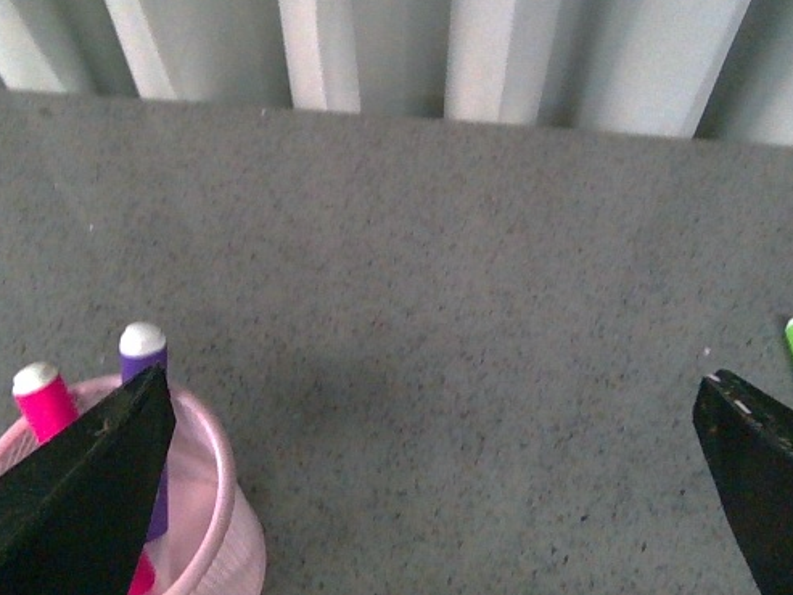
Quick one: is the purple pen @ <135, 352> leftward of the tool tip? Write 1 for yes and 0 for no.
1
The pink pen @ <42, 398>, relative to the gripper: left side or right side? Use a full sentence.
The lateral correction needed for the pink pen @ <42, 398> is to the left.
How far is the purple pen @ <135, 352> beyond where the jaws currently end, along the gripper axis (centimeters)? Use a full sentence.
The remaining forward travel before the fingers are even with the purple pen @ <135, 352> is 9.8 cm.
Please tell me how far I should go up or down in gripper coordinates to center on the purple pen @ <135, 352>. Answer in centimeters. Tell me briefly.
Move 7.6 cm down.
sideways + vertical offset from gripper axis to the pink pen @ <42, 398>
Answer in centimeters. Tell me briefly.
The gripper should go 11.2 cm left and 7.5 cm down.
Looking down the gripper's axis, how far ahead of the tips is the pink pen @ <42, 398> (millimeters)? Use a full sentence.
Ignoring sideways offset, the pink pen @ <42, 398> is ahead of the fingertips along the tool axis by 74 mm.
